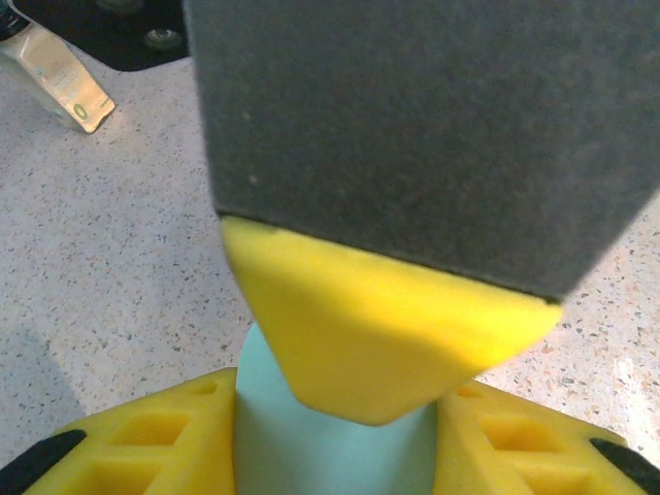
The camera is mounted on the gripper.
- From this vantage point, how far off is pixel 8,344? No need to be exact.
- approx. 11 inches
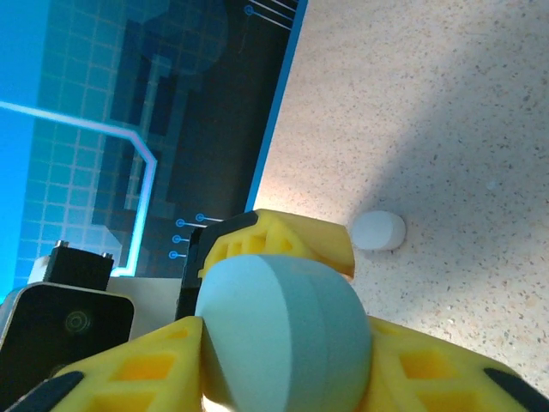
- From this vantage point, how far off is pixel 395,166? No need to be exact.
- approx. 15 inches
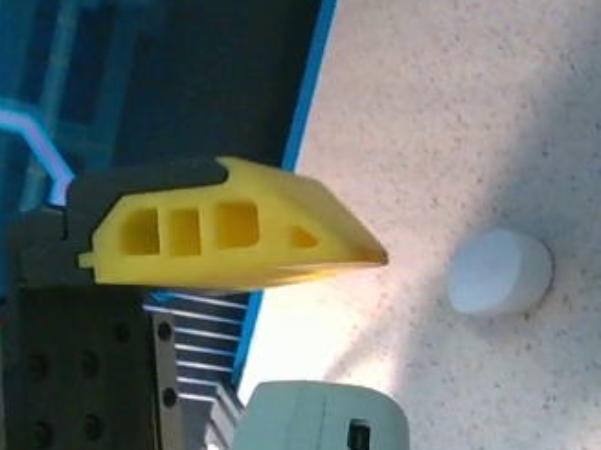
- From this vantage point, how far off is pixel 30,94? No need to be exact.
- approx. 27 inches
